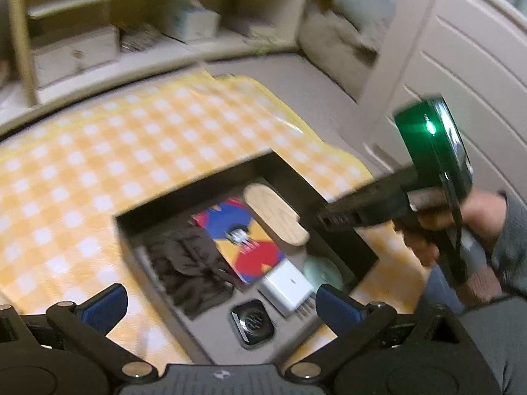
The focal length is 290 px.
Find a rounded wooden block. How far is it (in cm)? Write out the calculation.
Pixel: (261, 198)
Opposite edges: (249, 185), (304, 244)
Span in pixels = sqrt((304 - 249)**2 + (244 - 185)**2) = 81 px
Actual span ~ 9.6 cm
Distance from the camera = focal length * actual span / span in pixels = 290 * 9.6 / 81 = 34.4 cm
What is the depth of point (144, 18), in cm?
61.2
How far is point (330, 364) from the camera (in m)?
0.062
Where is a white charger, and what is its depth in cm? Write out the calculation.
Pixel: (284, 286)
Opposite edges: (270, 302), (301, 273)
Span in pixels = sqrt((301 - 270)**2 + (302 - 273)**2) = 42 px
Actual span ~ 4.3 cm
Distance from the camera = focal length * actual span / span in pixels = 290 * 4.3 / 42 = 29.7 cm
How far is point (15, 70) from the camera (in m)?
0.384
